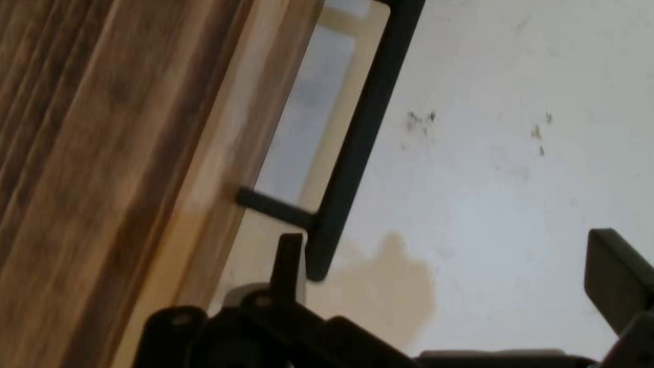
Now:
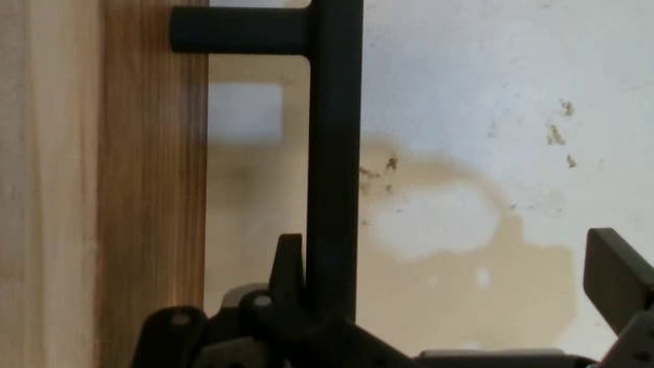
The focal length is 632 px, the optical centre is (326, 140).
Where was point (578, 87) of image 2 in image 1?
[559, 108]
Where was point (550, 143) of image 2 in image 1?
[532, 136]
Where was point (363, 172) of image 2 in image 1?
[412, 115]
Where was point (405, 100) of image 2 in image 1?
[452, 81]
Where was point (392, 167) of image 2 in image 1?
[431, 119]
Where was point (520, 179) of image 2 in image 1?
[507, 152]
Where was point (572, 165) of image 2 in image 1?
[542, 154]
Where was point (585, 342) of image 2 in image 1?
[517, 265]
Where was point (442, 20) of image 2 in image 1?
[489, 42]
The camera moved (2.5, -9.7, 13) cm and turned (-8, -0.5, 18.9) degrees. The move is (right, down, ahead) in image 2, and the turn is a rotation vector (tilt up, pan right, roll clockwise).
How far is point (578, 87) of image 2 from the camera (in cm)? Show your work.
Same point in image 1: (559, 108)
Lens distortion: small
Without the rotation = (559, 108) rotated by (8, 0.5, -18.9) degrees = (533, -58)
Disparity in y = -58 - 87 = -145 px
Pixels from centre = -58 - 140 = -198 px
Depth = (focal length * move down - pixels from centre * move ahead) / disparity = (632 * (-9.7) - (-198) * 13) / (-145) = (-6130.4 - (-2574)) / (-145) = -3556.4 / (-145) = 24.5 cm
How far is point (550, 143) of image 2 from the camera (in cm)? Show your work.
Same point in image 1: (532, 136)
Lens distortion: small
Without the rotation = (532, 136) rotated by (8, 0.5, -18.9) degrees = (515, -21)
Disparity in y = -21 - 143 = -164 px
Pixels from centre = -21 - 140 = -161 px
Depth = (focal length * move down - pixels from centre * move ahead) / disparity = (632 * (-9.7) - (-161) * 13) / (-164) = (-6130.4 - (-2093)) / (-164) = -4037.4 / (-164) = 24.6 cm
